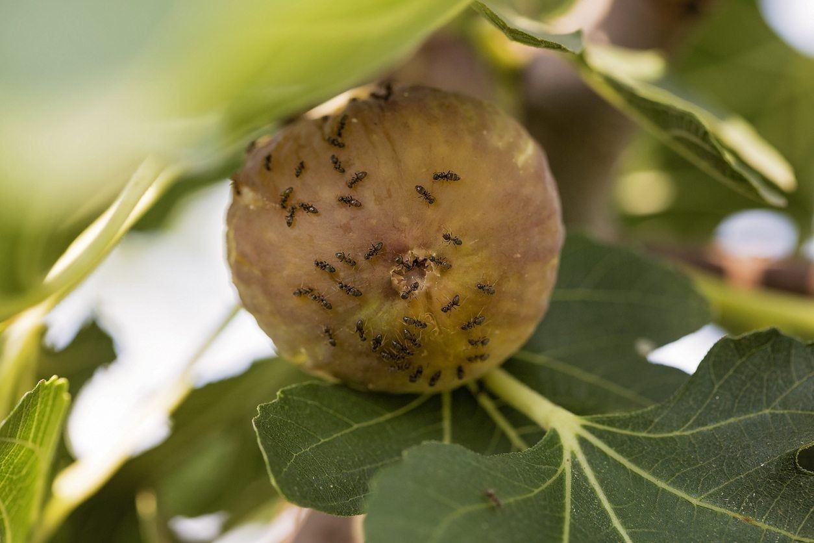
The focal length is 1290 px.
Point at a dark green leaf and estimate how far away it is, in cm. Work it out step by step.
Pixel: (356, 439)
Opposite edges: (263, 453), (515, 417)
Apparent span = sqrt((515 - 263)^2 + (453 - 417)^2) = 255 px
Physical span: about 3.9 cm
Distance = focal length * physical span / apparent span = 1290 * 3.9 / 255 = 19.7 cm
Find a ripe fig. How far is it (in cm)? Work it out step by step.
Pixel: (398, 240)
Opposite edges: (230, 254), (561, 225)
Apparent span = sqrt((561 - 230)^2 + (254 - 225)^2) = 332 px
Physical span: about 4.8 cm
Distance = focal length * physical span / apparent span = 1290 * 4.8 / 332 = 18.7 cm
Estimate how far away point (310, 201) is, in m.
0.18
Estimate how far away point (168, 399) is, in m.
0.25
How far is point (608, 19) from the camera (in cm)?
27.9
